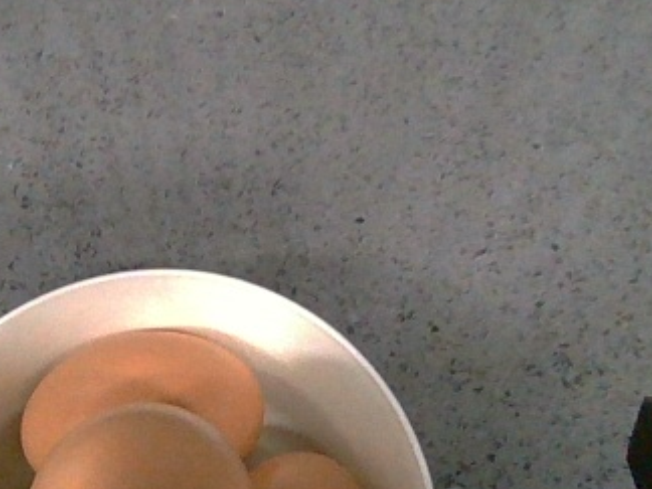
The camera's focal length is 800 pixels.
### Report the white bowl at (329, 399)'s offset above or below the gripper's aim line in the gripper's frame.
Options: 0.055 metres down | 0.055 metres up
0.055 metres down

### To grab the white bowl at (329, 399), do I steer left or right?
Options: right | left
right

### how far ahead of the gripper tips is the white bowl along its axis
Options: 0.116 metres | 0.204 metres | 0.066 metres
0.066 metres

